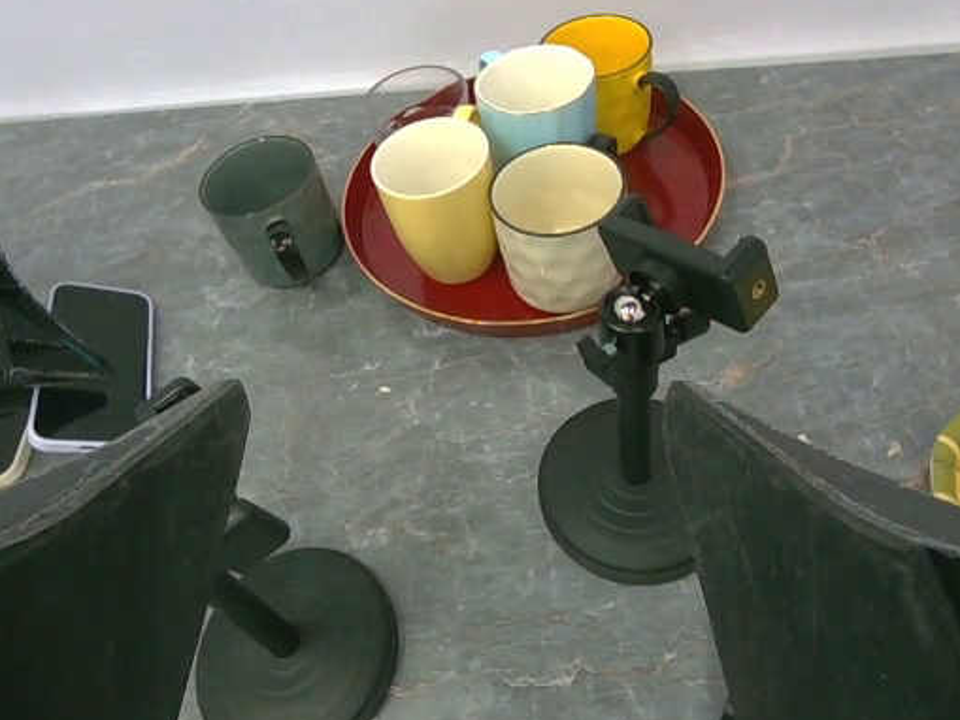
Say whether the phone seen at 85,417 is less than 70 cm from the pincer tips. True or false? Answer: True.
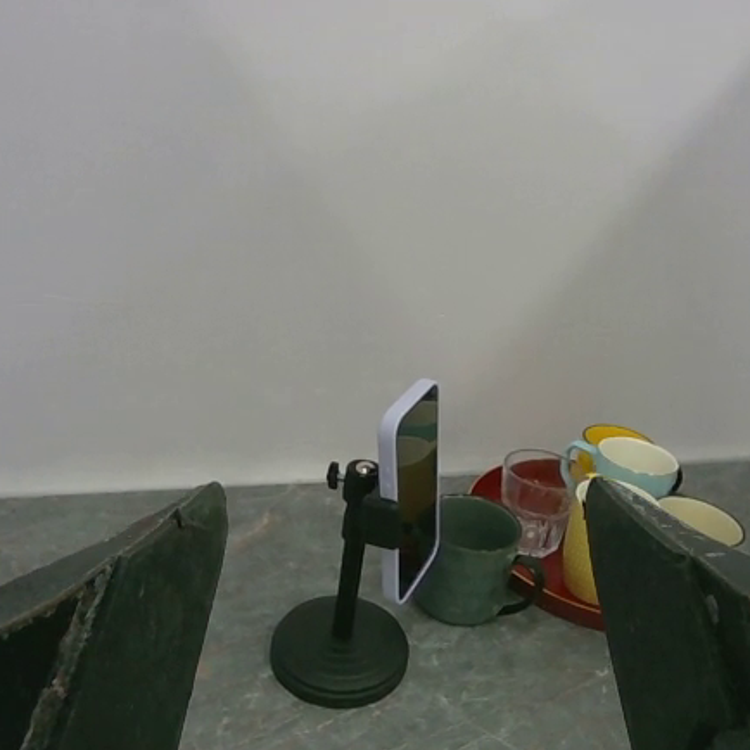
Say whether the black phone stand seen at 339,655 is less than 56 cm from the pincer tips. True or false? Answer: True.
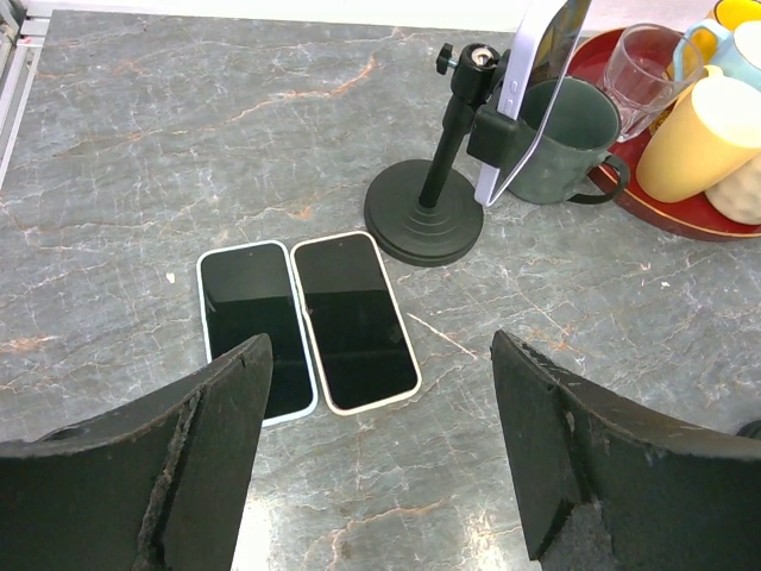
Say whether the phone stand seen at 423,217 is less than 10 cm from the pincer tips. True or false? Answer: False.
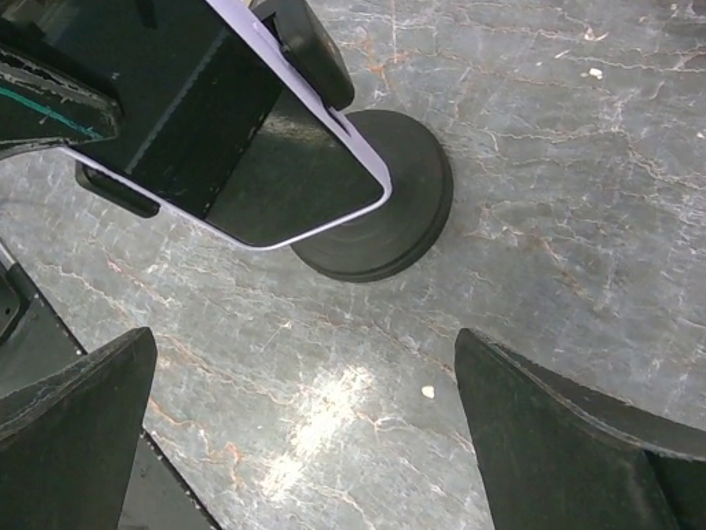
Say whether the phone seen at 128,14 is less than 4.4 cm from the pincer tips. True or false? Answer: False.
